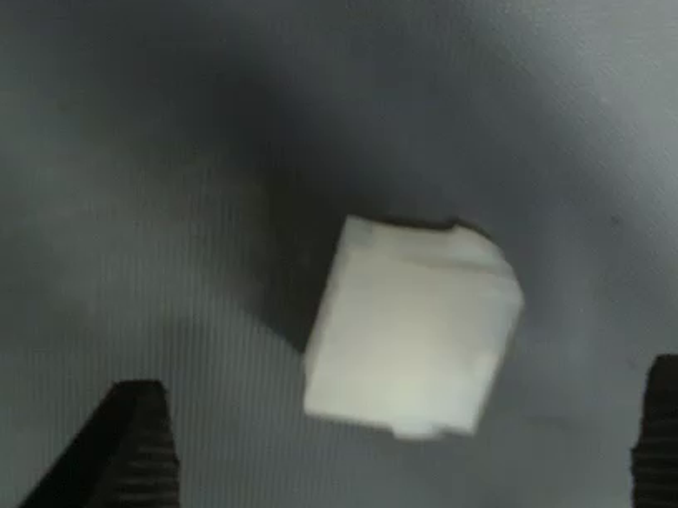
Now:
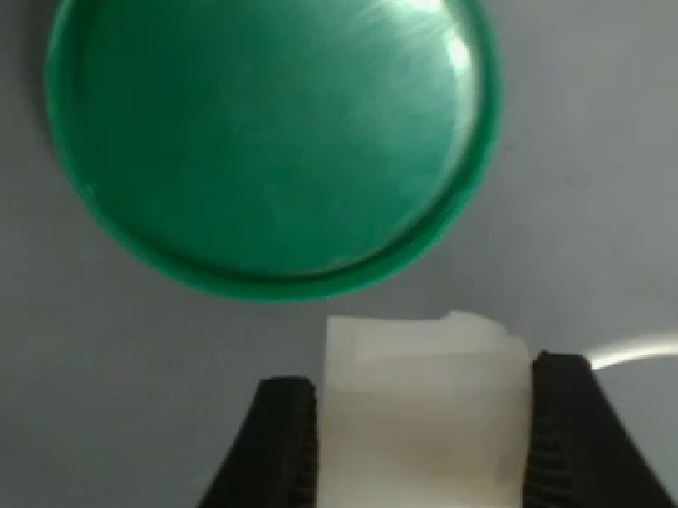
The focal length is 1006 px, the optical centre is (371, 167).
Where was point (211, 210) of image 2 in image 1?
out of view
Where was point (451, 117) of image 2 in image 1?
out of view
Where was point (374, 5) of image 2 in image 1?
out of view
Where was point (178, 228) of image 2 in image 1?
out of view
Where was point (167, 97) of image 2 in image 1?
out of view
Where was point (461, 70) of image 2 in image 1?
out of view
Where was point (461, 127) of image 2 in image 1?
out of view
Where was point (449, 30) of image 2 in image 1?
out of view
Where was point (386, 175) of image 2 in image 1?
out of view
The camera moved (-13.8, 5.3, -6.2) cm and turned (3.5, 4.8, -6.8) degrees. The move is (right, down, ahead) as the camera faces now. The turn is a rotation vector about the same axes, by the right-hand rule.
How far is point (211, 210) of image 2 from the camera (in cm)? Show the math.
Match in image 1: out of view, so can't triangulate
Estimated depth ≈ 19.9 cm
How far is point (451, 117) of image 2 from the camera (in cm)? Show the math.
Match in image 1: out of view, so can't triangulate
Estimated depth ≈ 19.5 cm
